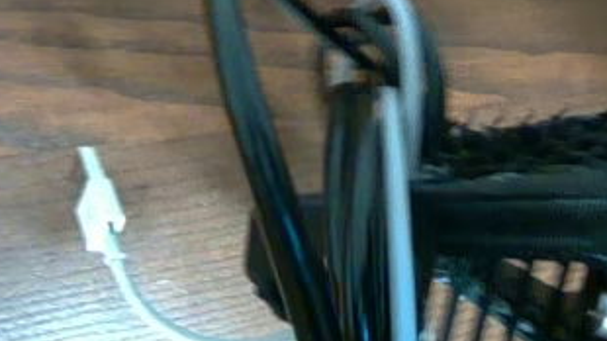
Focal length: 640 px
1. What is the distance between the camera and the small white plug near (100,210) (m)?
I'd say 0.235 m.
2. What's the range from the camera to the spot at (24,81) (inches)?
Somewhere near 8.9 in.
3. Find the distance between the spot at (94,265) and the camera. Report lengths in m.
Estimated at 0.235 m.
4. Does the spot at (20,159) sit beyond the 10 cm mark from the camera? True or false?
True
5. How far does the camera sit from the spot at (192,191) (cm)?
Around 24.5 cm.
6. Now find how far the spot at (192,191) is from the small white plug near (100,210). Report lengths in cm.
Roughly 3.3 cm in a straight line.
